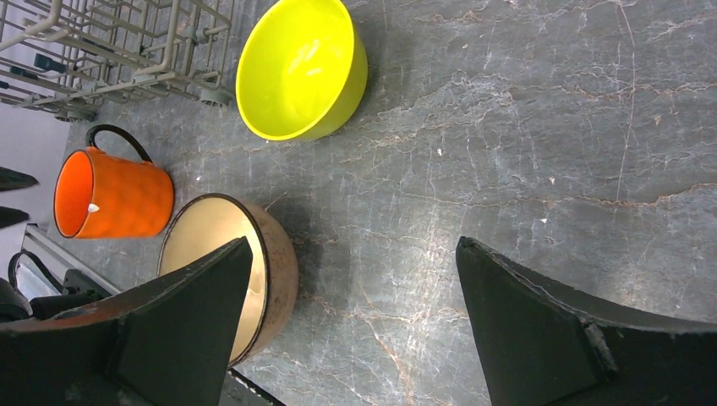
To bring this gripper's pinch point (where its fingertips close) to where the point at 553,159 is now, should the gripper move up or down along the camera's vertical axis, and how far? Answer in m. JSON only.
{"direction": "up", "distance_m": 0.043}

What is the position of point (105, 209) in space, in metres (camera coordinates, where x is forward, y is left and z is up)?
(0.347, 0.241, -0.005)

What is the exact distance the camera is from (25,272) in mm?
603

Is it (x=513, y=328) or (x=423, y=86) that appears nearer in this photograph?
(x=513, y=328)

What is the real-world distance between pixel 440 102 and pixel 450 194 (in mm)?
66

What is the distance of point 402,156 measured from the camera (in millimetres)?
267

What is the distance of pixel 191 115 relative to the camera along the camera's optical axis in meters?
0.413

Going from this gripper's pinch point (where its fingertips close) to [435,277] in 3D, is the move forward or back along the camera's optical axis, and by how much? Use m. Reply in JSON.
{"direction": "forward", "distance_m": 0.094}

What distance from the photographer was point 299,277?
0.999 ft

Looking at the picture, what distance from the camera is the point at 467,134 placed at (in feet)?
0.796

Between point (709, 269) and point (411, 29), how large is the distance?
0.230 meters

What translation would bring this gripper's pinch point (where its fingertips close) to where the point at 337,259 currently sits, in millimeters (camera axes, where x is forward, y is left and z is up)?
(137, 13, -26)

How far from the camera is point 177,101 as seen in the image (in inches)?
16.91

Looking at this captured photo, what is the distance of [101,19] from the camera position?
566 mm

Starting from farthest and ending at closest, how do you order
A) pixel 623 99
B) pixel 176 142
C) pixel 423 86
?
1. pixel 176 142
2. pixel 423 86
3. pixel 623 99

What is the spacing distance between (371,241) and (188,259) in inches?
6.38

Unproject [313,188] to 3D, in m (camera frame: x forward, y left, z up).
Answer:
(0.307, 0.036, 0.013)

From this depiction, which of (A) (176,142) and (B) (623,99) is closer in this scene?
(B) (623,99)

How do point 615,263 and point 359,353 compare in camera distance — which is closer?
point 615,263

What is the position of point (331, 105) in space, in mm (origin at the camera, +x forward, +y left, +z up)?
(240, 16, 65)

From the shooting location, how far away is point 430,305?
0.244 m

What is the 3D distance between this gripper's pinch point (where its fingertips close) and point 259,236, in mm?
112

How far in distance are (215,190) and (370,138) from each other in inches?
7.31

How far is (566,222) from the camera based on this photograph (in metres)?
0.207

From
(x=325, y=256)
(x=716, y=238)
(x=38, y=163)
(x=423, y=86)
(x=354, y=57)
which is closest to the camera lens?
(x=716, y=238)

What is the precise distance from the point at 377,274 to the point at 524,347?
179 millimetres

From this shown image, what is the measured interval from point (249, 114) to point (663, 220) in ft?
0.900
